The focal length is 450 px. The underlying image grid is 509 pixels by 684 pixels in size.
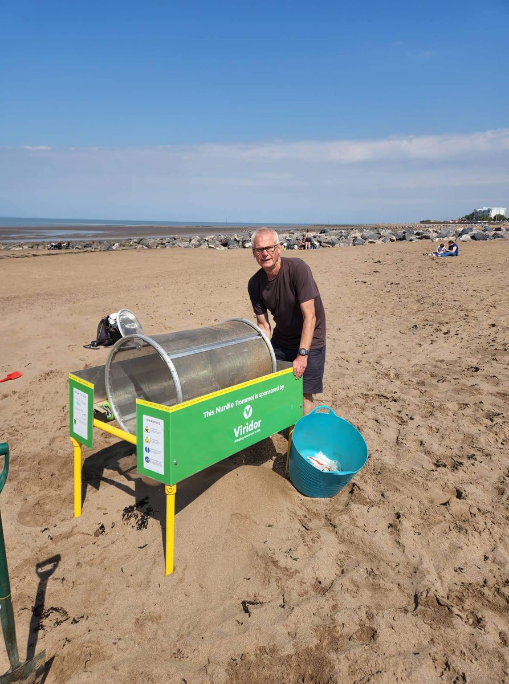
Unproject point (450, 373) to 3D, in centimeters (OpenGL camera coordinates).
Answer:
(260, -41, -595)

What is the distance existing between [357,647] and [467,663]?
0.55m

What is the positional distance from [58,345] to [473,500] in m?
6.31

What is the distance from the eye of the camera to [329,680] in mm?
2211

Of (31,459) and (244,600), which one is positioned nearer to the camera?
(244,600)

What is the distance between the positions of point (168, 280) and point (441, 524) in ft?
37.0

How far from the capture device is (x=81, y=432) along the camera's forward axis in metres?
3.29

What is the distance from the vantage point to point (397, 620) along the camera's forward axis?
99.1 inches

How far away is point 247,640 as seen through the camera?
2436mm

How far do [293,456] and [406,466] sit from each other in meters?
1.11

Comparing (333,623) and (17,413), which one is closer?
(333,623)

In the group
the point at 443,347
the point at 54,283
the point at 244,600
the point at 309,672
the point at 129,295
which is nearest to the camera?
the point at 309,672

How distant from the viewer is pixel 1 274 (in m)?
14.5

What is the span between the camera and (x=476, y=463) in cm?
392

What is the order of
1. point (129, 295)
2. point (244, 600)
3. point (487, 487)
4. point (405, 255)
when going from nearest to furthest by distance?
point (244, 600)
point (487, 487)
point (129, 295)
point (405, 255)

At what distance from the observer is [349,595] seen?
2.70 metres

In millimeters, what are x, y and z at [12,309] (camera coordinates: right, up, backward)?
(-5054, 672, -9328)

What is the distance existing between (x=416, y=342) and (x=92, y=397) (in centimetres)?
568

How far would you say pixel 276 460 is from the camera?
421 centimetres

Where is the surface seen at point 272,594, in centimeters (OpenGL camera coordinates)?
(11, -155, -274)

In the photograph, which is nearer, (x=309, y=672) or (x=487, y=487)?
(x=309, y=672)

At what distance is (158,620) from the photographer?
2605 mm

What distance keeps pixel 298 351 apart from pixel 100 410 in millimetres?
1634
